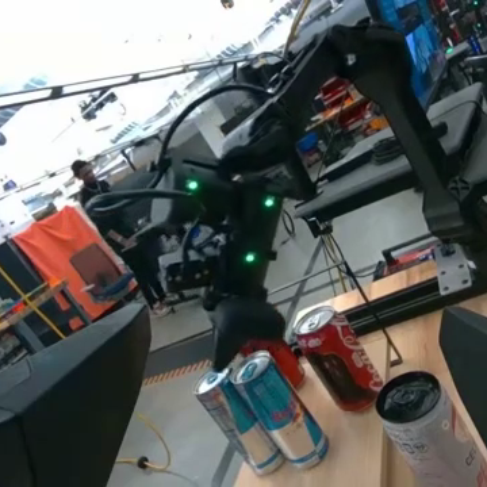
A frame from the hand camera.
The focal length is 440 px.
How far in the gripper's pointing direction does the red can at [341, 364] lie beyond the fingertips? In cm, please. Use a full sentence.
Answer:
Moving straight along its axis, the tool tip reaches the level of the red can at [341, 364] after 33.2 cm.
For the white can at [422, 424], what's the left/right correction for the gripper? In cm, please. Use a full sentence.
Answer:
To line the gripper up with the white can at [422, 424], it needs to move 11.3 cm to the right.
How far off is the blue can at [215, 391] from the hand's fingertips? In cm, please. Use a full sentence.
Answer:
The Euclidean distance from the gripper fingertips to the blue can at [215, 391] is 41.1 cm.
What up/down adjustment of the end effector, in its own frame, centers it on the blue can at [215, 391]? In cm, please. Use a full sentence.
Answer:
The gripper's vertical error to the blue can at [215, 391], expressed in its own frame, is 26.4 cm down.
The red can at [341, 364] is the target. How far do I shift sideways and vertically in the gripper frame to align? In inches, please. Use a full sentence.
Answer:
To line the gripper up with the red can at [341, 364] in its own frame, it should move 3.4 in to the right and 9.6 in down.
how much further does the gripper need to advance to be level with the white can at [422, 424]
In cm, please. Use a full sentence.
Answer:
Measured along the approach axis, the fingertips are short of the white can at [422, 424] by 16.4 cm.
